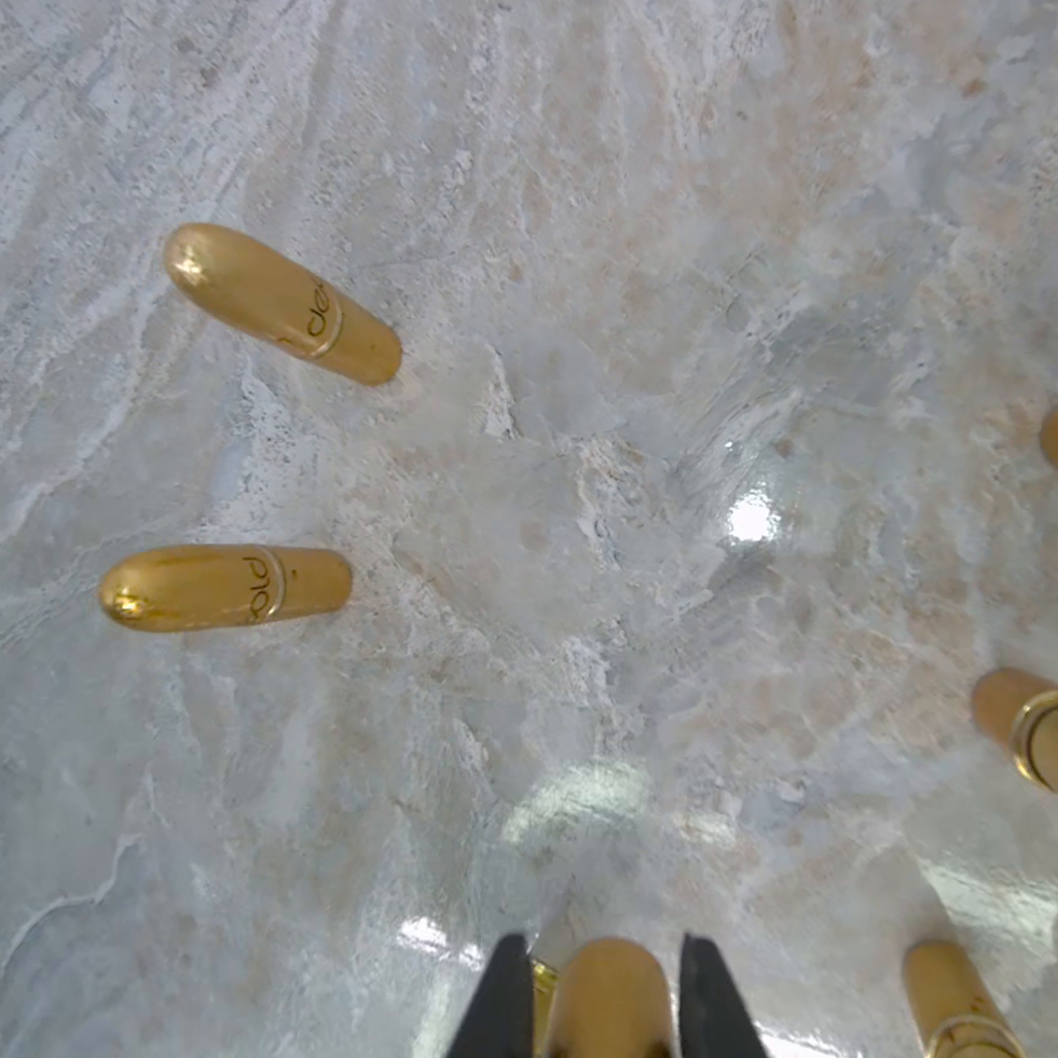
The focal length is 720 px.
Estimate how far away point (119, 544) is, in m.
0.232
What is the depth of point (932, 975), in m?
0.169
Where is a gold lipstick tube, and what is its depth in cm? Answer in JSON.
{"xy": [234, 275], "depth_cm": 14.9}
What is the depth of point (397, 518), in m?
0.213
